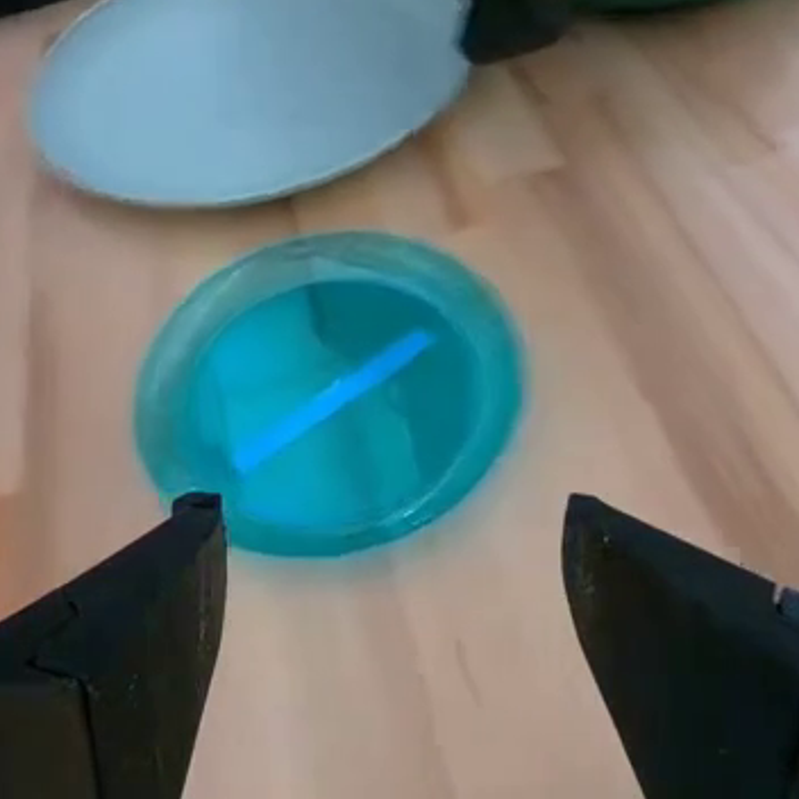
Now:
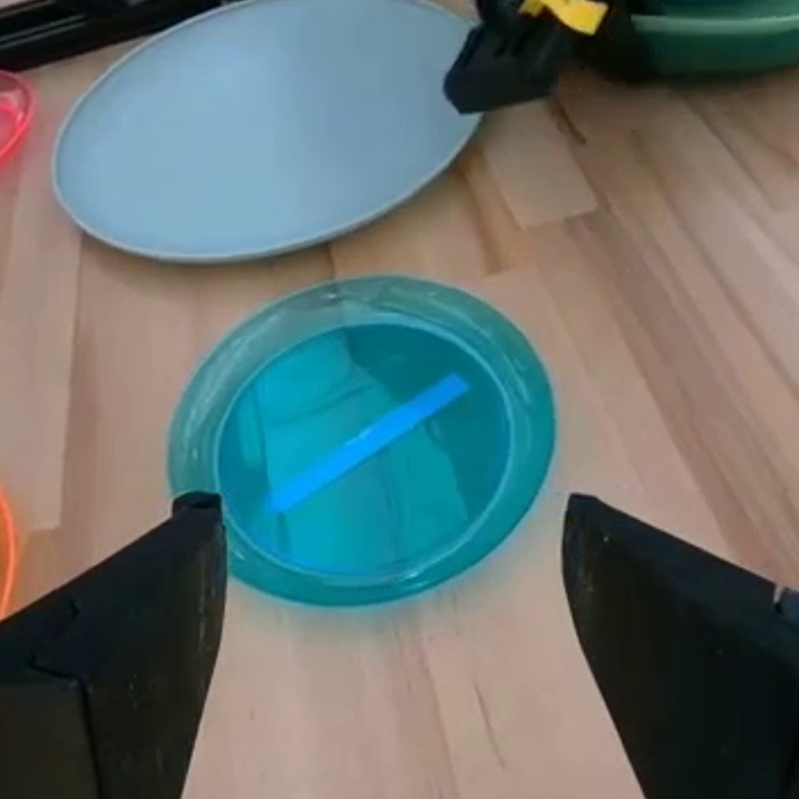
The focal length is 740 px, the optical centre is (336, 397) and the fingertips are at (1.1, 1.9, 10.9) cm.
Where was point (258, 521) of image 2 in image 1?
[229, 477]
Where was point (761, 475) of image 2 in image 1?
[724, 425]
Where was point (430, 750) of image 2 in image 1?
[407, 694]
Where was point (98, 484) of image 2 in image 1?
[60, 446]
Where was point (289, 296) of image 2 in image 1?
[254, 251]
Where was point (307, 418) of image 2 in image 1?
[277, 373]
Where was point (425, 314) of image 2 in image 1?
[392, 270]
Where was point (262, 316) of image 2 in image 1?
[226, 272]
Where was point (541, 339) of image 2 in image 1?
[508, 294]
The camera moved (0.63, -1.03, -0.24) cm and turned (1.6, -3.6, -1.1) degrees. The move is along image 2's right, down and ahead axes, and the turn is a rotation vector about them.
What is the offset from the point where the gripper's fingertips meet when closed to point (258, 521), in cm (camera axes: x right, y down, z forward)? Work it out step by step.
Same point in image 1: (229, 477)
Lens distortion: small
With the camera's turn undone = (229, 477) rotated by (-1.6, 3.6, 1.1) degrees = (274, 496)
Disparity in y = 496 - 521 = -25 px
Pixels from centre = 496 - 397 = 99 px
Depth = (focal length * move down - pixels from centre * move ahead) / disparity = (740 * (-1.03) - 99 * (-0.24)) / (-25) = (-762.2 - (-23.76)) / (-25) = -738.44 / (-25) = 29.5 cm
Right of the camera = (x - centre x) * depth / focal length = (258 - 336) * 29.5 / 740 = -3.1 cm
Down from the camera = (y - centre y) * depth / focal length = (521 - 397) * 29.5 / 740 = 4.9 cm
Offset = (right, down, depth) - fingertips = (-3.1, 4.9, 29.5) - (1.1, 1.9, 10.9) = (-4.2, 3.0, 18.6) cm
Between the fingers? no
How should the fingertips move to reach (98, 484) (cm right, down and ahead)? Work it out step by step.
Same point in image 1: (60, 446)
Lens distortion: small
With the camera's turn undone = (60, 446) rotated by (-1.6, 3.6, 1.1) degrees = (110, 461)
Disparity in y = 461 - 484 = -23 px
Pixels from centre = 461 - 397 = 64 px
Depth = (focal length * move down - pixels from centre * move ahead) / disparity = (740 * (-1.03) - 64 * (-0.24)) / (-23) = (-762.2 - (-15.36)) / (-23) = -746.84 / (-23) = 32.5 cm
Right of the camera = (x - centre x) * depth / focal length = (98 - 336) * 32.5 / 740 = -10.5 cm
Down from the camera = (y - centre y) * depth / focal length = (484 - 397) * 32.5 / 740 = 3.8 cm
Offset = (right, down, depth) - fingertips = (-10.5, 3.8, 32.5) - (1.1, 1.9, 10.9) = (-11.6, 1.9, 21.6) cm
Between the fingers? no
